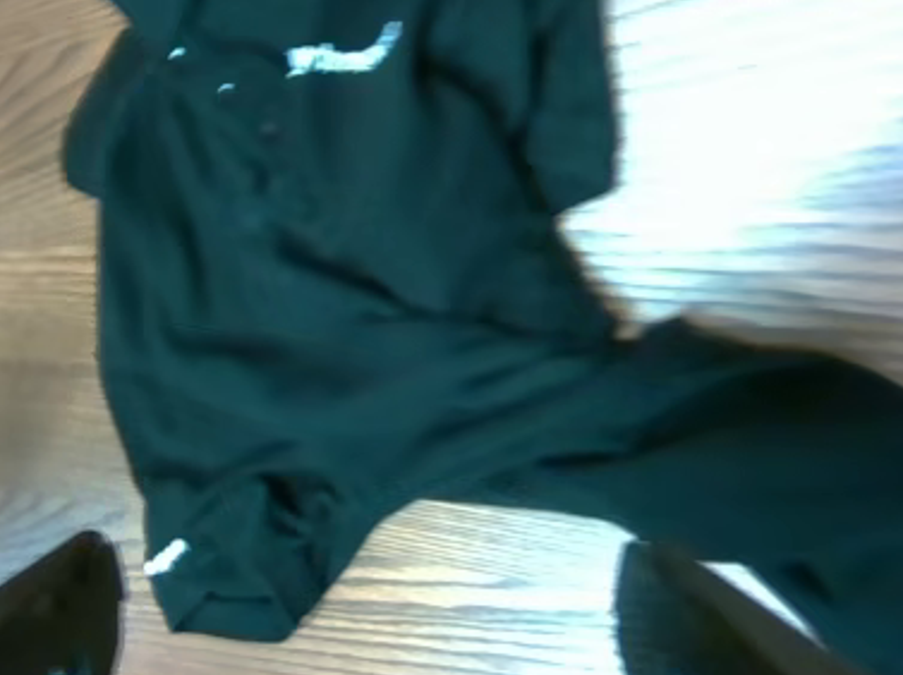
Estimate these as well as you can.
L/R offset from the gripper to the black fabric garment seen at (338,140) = 0.013 m left
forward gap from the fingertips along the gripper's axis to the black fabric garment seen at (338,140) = 0.250 m
